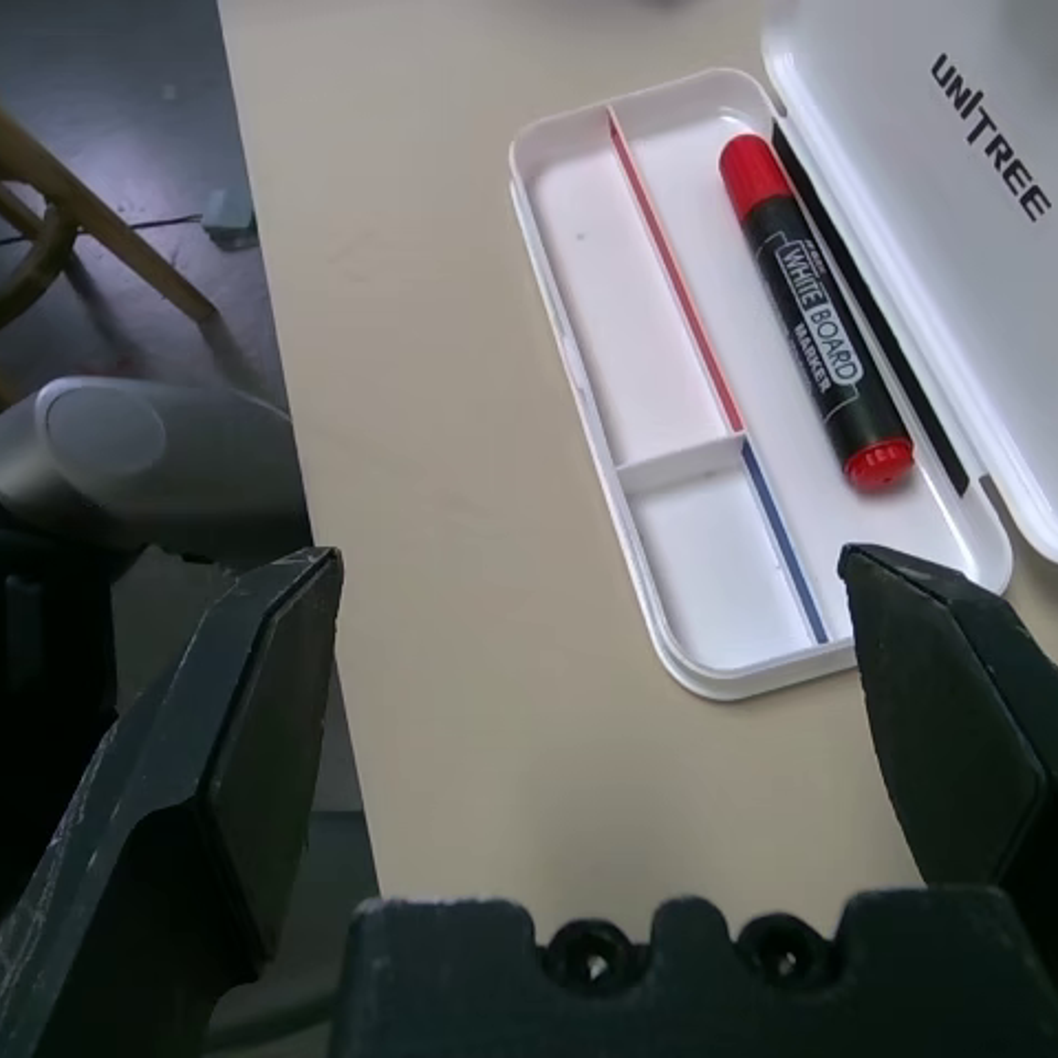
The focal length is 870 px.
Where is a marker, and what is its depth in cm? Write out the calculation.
Location: (860, 417)
Edges: (784, 325), (843, 297)
Size in the image = sqrt((843 - 784)^2 + (325 - 297)^2) = 65 px
Real size: about 1.7 cm
Depth = focal length * real size / size in the image = 870 * 1.7 / 65 = 22.8 cm
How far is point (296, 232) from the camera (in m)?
0.311
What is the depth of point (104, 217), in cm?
108.1
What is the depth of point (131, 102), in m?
1.506
